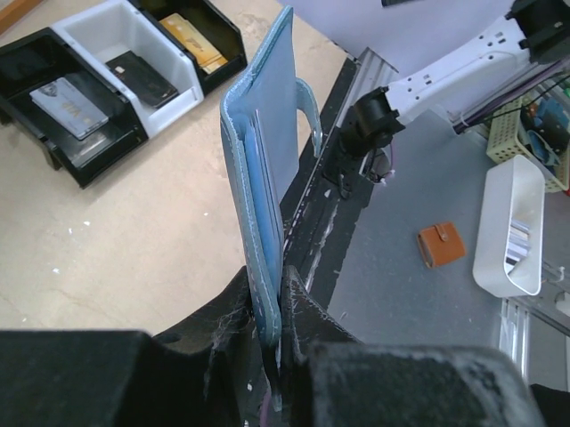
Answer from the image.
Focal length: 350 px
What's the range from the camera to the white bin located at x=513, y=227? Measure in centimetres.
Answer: Depth: 75.7 cm.
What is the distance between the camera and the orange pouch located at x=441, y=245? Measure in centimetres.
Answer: Estimated at 69.7 cm.
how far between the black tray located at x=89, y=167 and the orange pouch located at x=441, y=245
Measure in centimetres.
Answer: Roughly 63.3 cm.
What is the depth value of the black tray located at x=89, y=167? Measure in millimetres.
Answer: Close to 457 mm.
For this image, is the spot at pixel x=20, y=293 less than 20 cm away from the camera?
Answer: no
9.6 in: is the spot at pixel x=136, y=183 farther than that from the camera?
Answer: yes
